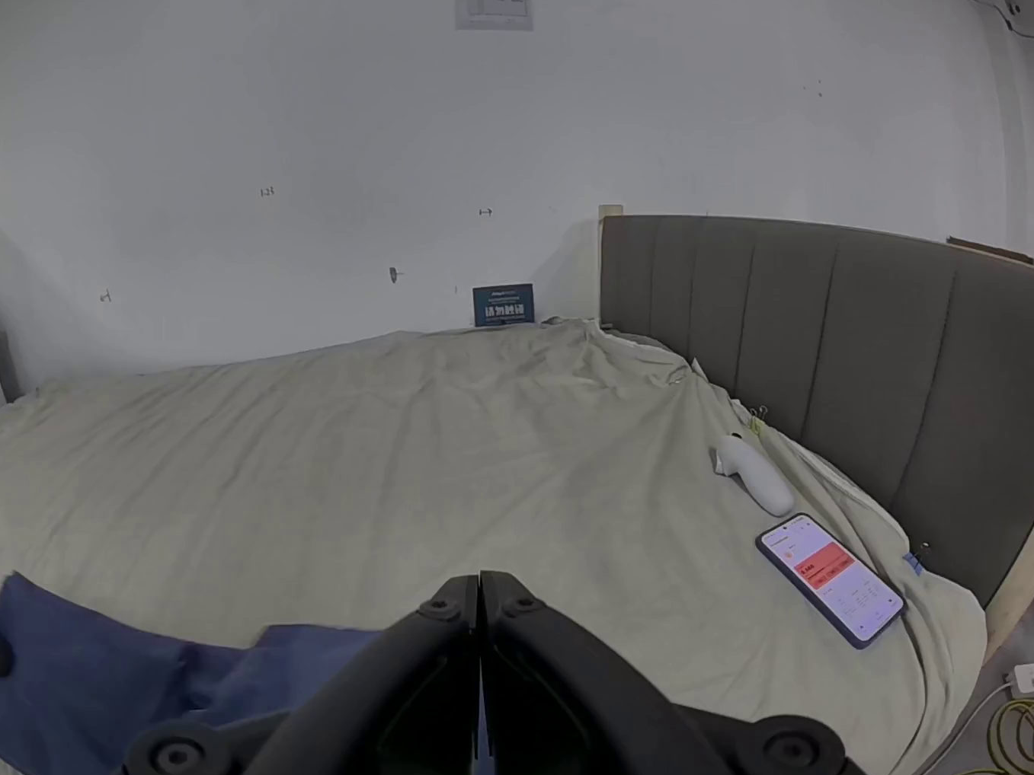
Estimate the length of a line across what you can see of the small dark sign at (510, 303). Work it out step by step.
True span ≈ 17.3 cm
Edge pixels: (474, 307), (533, 302)
Span in the image = √((533 - 474)² + (307 - 302)²) = 59 px
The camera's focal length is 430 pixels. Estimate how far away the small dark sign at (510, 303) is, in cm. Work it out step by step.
Depth = focal length × true span / span in the image = 430 × 17.3 / 59 = 126.1 cm
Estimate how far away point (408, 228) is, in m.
1.13
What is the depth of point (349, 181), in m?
1.06
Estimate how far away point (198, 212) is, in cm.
100.4
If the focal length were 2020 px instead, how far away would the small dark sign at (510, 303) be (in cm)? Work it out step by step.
Depth = focal length × true span / span in the image = 2020 × 17.3 / 59 = 592.3 cm
